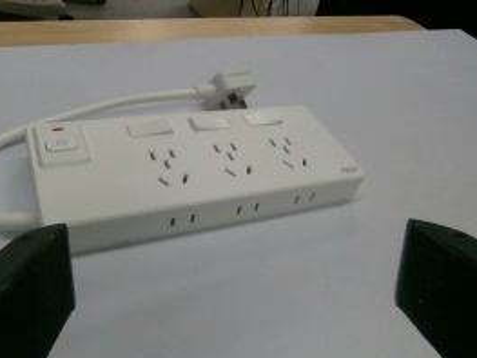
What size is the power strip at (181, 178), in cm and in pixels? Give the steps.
Actual size: about 21.2 cm
Opposite edges: (36, 189), (358, 166)
Apparent size = sqrt((358 - 36)^2 + (189 - 166)^2) = 323 px
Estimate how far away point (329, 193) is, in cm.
27.0
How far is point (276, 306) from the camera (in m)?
0.219
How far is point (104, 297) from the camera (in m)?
0.205
